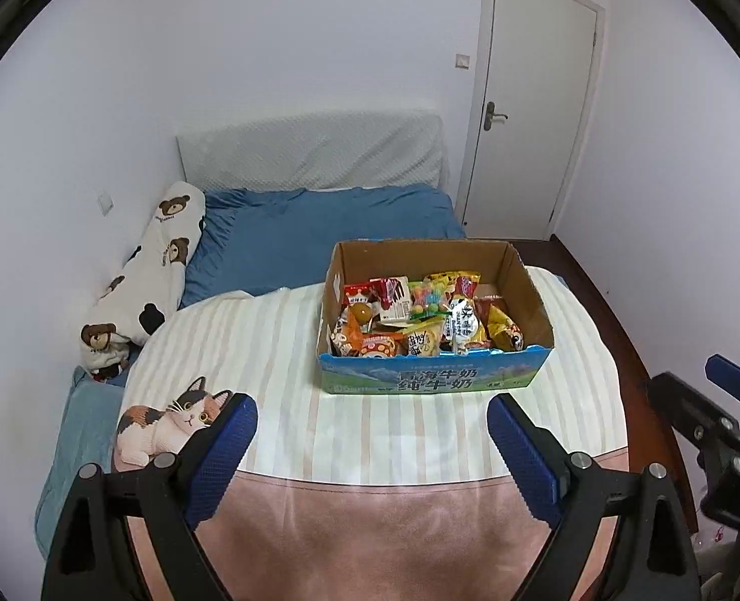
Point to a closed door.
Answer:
[529,108]

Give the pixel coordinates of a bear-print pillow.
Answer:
(153, 269)

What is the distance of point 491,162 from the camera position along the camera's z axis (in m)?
1.82

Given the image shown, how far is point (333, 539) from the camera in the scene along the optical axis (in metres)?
0.32

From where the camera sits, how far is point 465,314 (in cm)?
50.8

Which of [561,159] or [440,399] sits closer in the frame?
[440,399]

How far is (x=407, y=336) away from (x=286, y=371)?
0.676 feet

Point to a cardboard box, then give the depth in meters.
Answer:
(434, 383), 0.434 meters

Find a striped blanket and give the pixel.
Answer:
(268, 349)

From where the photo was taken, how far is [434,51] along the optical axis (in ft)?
4.20

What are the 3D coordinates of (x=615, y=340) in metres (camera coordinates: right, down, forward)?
(1.723, 0.259, 1.665)

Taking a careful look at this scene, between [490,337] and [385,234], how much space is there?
37.88 inches

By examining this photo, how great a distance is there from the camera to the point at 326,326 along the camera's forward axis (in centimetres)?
45.3

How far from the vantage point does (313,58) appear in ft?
4.06

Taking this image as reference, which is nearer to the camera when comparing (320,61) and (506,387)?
(506,387)

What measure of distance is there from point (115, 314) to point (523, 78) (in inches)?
94.42

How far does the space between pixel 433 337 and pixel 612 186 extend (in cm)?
207.2

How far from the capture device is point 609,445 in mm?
366

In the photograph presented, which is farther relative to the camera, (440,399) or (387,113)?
(387,113)

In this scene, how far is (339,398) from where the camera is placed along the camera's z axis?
456mm

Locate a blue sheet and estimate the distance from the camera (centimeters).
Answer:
(319, 229), 137.8 centimeters

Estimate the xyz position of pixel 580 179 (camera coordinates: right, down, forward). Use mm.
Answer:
(1593, -941, 1836)
